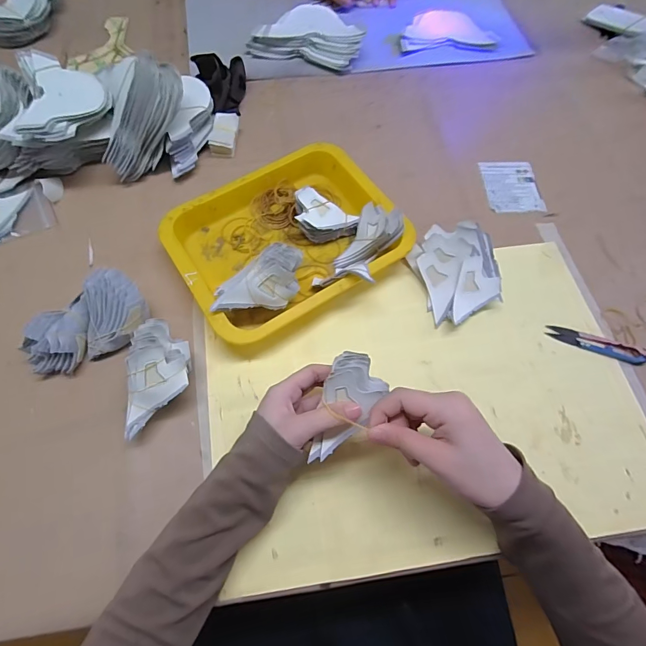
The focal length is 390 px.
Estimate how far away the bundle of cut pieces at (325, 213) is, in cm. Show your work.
Opposite edges: (294, 193), (355, 232)
True size ~ 8.9 cm
Apparent size = sqrt((355 - 294)**2 + (232 - 193)**2) = 72 px
Depth = focal length * true size / apparent size = 390 * 8.9 / 72 = 48.2 cm
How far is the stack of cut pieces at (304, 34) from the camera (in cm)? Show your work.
Opposite edges: (251, 34), (359, 52)
True size ~ 18.1 cm
Apparent size = sqrt((359 - 251)**2 + (52 - 34)**2) = 109 px
Depth = focal length * true size / apparent size = 390 * 18.1 / 109 = 64.8 cm
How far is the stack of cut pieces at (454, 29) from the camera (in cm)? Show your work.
Opposite edges: (399, 44), (497, 40)
True size ~ 16.6 cm
Apparent size = sqrt((497 - 399)**2 + (44 - 40)**2) = 98 px
Depth = focal length * true size / apparent size = 390 * 16.6 / 98 = 66.1 cm
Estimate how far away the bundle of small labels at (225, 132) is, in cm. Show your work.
Opposite edges: (227, 113), (219, 155)
True size ~ 6.1 cm
Apparent size = sqrt((227 - 219)**2 + (155 - 113)**2) = 43 px
Depth = focal length * true size / apparent size = 390 * 6.1 / 43 = 55.3 cm
